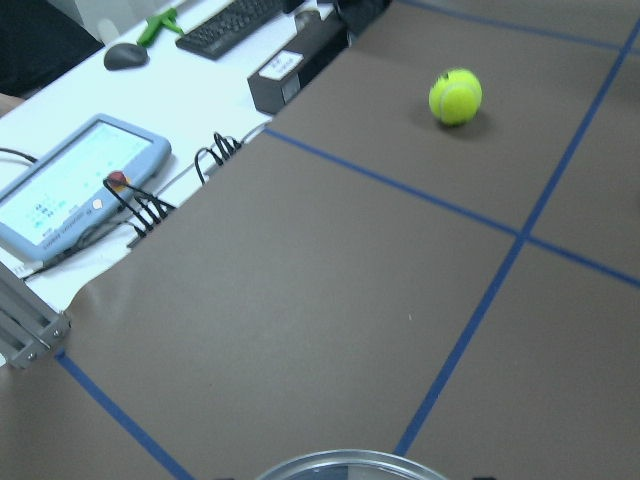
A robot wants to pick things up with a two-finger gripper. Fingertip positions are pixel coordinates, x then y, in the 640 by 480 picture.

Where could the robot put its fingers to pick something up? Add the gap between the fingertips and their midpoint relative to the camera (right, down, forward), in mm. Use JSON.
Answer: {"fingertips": [[420, 101], [489, 102]], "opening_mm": 78, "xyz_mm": [156, -163, 540]}

